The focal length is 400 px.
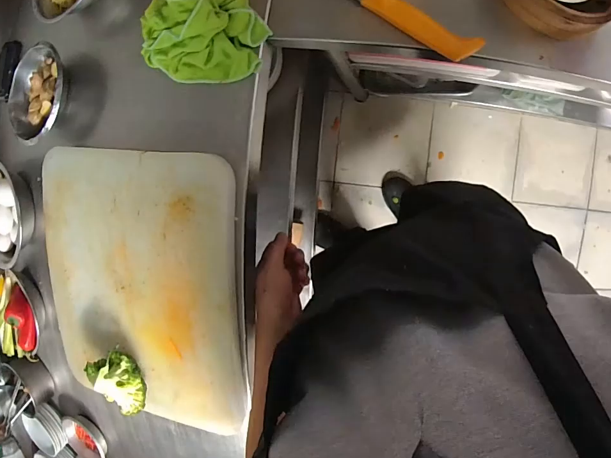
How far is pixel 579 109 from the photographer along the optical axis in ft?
3.042

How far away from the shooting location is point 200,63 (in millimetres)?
443

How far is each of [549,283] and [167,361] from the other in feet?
1.605

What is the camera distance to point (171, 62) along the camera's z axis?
45.5cm

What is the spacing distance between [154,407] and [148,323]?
0.152 meters

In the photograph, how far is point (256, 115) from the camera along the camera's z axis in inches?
18.16

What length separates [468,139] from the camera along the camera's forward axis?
1.198m

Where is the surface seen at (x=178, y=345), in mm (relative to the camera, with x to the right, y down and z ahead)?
(-180, 158, 507)

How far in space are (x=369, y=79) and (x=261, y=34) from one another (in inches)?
25.49

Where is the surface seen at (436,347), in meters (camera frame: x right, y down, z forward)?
(0.074, 0.072, 0.217)

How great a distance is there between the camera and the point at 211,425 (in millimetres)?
532

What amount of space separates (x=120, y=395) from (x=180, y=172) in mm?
339

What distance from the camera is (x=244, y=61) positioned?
434mm

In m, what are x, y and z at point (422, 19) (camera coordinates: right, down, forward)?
(0.118, -0.229, 0.372)

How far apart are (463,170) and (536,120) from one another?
1.030 ft

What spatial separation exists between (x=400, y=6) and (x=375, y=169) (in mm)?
905

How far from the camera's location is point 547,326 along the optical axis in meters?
0.193

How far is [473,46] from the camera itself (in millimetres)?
368
